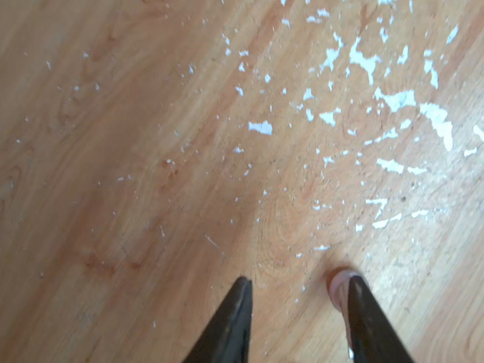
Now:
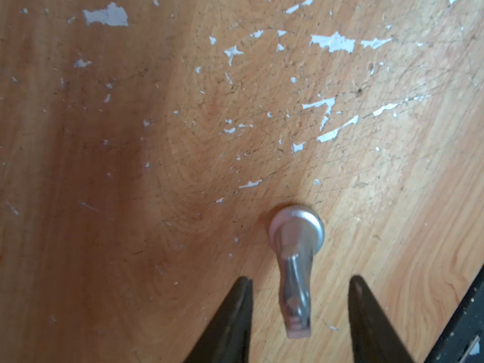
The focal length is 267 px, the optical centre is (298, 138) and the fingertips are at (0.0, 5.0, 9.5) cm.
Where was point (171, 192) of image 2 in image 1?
[267, 242]
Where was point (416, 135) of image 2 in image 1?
[440, 236]
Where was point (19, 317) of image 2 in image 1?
[132, 317]
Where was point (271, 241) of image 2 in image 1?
[332, 295]
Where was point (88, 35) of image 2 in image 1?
[247, 135]
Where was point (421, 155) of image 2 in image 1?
[443, 251]
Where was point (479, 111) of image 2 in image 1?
out of view
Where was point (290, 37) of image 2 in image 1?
[364, 158]
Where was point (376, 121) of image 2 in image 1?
[413, 220]
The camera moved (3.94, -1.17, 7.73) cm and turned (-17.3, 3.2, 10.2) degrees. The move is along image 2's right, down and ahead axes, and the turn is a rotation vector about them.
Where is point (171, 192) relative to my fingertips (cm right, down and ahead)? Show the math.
Match in image 1: (267, 242)
Lens distortion: small
With the camera's turn undone = (267, 242) rotated by (17.3, -3.2, -10.2) degrees = (265, 162)
Disparity in x = 265 - 171 = 94 px
Pixels from centre = 265 - 298 = -33 px
Depth = (focal length * move right - pixels from centre * move ahead) / disparity = (267 * 3.94 - (-33) * 7.73) / 94 = (1051.98 - (-255.09)) / 94 = 1307.07 / 94 = 13.9 cm
Right of the camera ≈ -6.6 cm
Down from the camera ≈ 2.6 cm
Offset = (right, down, depth) - fingertips = (-6.6, 2.6, 13.9) - (0.0, 5.0, 9.5) = (-6.6, -2.4, 4.4) cm
Would the fingertips close on that exact spot? no
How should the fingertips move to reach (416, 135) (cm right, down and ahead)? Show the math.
Match in image 1: (440, 236)
Lens distortion: small
With the camera's turn undone = (440, 236) rotated by (17.3, -3.2, -10.2) degrees = (422, 127)
Disparity in y = 127 - 135 = -8 px, too small to triangulate
Depth ≈ 13.6 cm
Right of the camera = (x - centre x) * depth / focal length = (416 - 298) * 13.6 / 267 = 6.0 cm
Down from the camera = (y - centre y) * depth / focal length = (135 - 138) * 13.6 / 267 = -0.2 cm
Offset = (right, down, depth) - fingertips = (6.0, -0.2, 13.6) - (0.0, 5.0, 9.5) = (6.0, -5.2, 4.1) cm
Would the fingertips close on that exact spot? no
